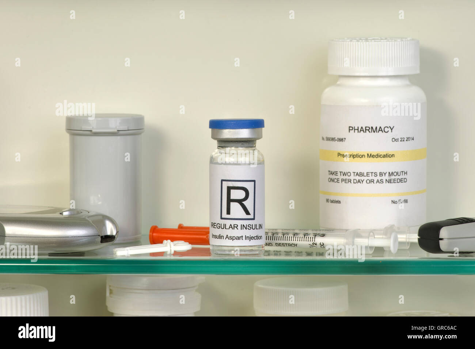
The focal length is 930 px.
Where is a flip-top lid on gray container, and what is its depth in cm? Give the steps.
Pixel: (106, 124)
Opposite edges: (66, 124), (144, 123)
Size in pixels = √((144 − 66)² + (124 − 123)²) = 78 px
Real size ≈ 3.4 cm
Distance from the camera = focal length × real size / size in pixels = 930 × 3.4 / 78 = 40.5 cm
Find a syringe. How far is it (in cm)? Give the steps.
Pixel: (288, 237)
Opposite edges: (149, 233), (396, 241)
Size in pixels = √((396 − 149)² + (241 − 233)²) = 247 px
Real size ≈ 10.7 cm
Distance from the camera = focal length × real size / size in pixels = 930 × 10.7 / 247 = 40.3 cm
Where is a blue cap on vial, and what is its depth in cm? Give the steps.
Pixel: (236, 124)
Opposite edges: (209, 124), (263, 123)
Size in pixels = √((263 − 209)² + (124 − 123)²) = 54 px
Real size ≈ 2.2 cm
Distance from the camera = focal length × real size / size in pixels = 930 × 2.2 / 54 = 37.9 cm
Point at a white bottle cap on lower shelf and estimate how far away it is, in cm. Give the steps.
Pixel: (153, 295)
Opposite edges: (106, 295), (200, 295)
Size in pixels = 200 − 106 = 94 px
Real size ≈ 4.1 cm
Distance from the camera = focal length × real size / size in pixels = 930 × 4.1 / 94 = 40.6 cm
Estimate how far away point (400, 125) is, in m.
0.40
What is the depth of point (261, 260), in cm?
37.6
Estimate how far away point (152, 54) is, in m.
0.45
